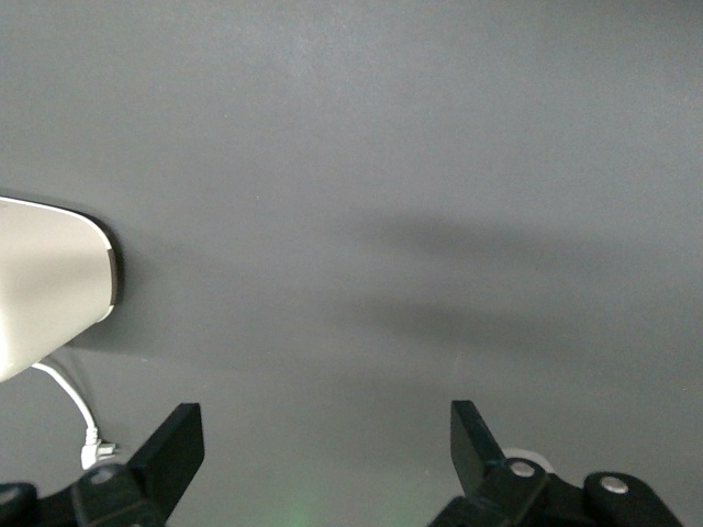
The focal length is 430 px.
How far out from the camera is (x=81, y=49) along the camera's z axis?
1.362ft

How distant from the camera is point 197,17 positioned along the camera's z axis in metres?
0.397

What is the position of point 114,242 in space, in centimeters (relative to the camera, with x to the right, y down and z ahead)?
(-27.3, -3.0, 48.1)

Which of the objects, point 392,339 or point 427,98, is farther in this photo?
point 392,339

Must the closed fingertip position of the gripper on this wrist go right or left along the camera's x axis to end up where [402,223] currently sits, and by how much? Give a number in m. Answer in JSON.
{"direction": "right", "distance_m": 0.060}

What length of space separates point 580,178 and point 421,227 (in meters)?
0.162

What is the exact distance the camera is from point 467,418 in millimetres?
134

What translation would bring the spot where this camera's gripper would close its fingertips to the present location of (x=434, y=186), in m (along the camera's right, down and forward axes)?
(0.091, -0.145, 0.267)

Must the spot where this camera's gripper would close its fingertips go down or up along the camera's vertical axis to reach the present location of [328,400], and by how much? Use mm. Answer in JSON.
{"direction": "down", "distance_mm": 102}

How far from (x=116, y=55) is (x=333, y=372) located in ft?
1.336

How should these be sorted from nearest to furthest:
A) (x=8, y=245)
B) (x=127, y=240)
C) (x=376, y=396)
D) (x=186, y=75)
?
(x=8, y=245), (x=186, y=75), (x=127, y=240), (x=376, y=396)

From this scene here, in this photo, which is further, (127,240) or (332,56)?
(127,240)

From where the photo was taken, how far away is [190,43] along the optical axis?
0.405 m

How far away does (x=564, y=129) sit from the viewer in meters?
0.403

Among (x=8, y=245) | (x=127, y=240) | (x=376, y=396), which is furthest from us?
(x=376, y=396)

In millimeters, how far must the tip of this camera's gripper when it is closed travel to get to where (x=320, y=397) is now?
380

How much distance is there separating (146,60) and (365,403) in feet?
1.458

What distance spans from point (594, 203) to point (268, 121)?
336 mm

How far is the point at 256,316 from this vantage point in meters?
0.498

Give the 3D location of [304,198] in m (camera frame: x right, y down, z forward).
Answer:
(-0.052, -0.073, 0.447)

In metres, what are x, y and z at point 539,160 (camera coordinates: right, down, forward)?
(0.181, -0.105, 0.414)

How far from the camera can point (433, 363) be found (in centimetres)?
50.0

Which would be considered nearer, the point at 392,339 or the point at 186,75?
the point at 186,75

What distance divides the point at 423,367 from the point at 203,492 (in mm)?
373

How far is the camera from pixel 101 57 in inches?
16.38

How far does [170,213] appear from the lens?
46.4 centimetres

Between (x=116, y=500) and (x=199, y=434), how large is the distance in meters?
0.056
